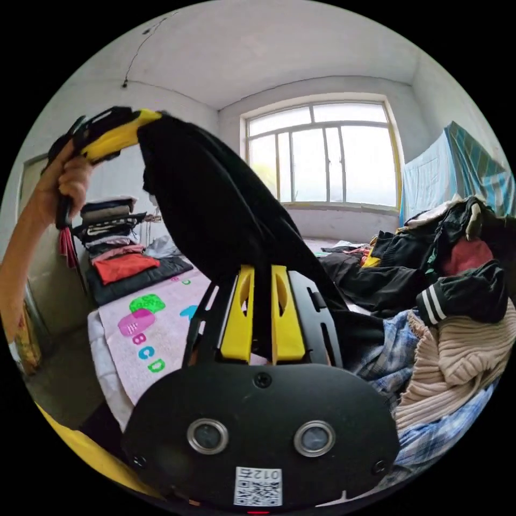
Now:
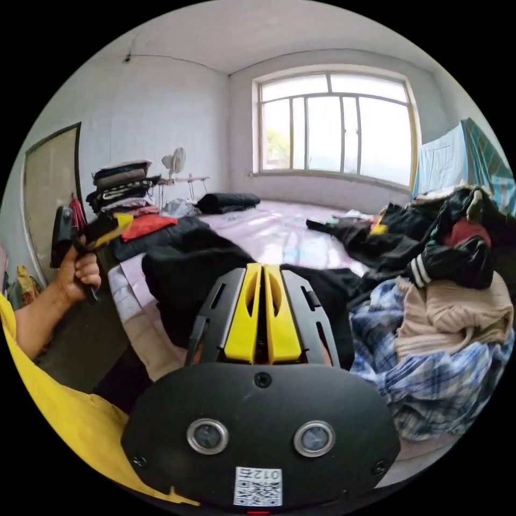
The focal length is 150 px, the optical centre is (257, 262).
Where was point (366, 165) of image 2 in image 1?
[351, 192]
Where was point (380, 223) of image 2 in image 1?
[372, 256]
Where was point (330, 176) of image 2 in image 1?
[317, 207]
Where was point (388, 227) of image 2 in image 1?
[381, 259]
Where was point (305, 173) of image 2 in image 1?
[292, 205]
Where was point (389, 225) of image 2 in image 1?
[381, 257]
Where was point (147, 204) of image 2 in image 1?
[131, 242]
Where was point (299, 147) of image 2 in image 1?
[285, 180]
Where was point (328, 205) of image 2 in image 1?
[316, 237]
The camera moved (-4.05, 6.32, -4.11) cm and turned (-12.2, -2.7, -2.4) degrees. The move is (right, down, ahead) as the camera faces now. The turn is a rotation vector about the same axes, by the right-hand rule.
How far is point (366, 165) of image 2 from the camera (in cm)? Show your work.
Same point in image 1: (351, 192)
Lens distortion: too large to triangulate
Depth ≈ 155.3 cm
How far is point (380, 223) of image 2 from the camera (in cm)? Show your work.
Same point in image 1: (372, 256)
Lens distortion: too large to triangulate
Depth ≈ 61.1 cm
